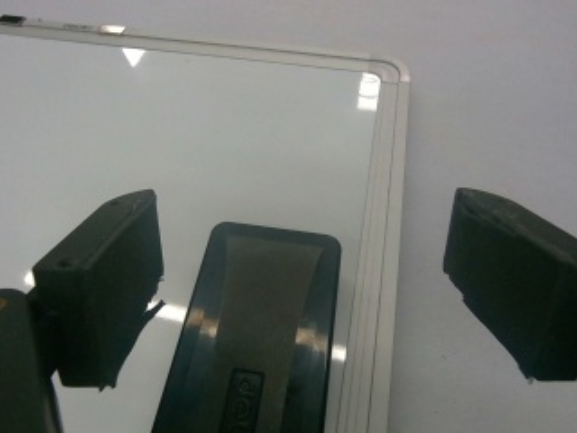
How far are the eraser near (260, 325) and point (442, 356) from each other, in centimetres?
7.9
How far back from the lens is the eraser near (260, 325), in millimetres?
130
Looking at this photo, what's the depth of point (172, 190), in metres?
0.197
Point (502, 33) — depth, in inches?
10.9
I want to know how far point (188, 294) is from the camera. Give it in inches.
6.6
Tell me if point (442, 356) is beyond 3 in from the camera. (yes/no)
yes
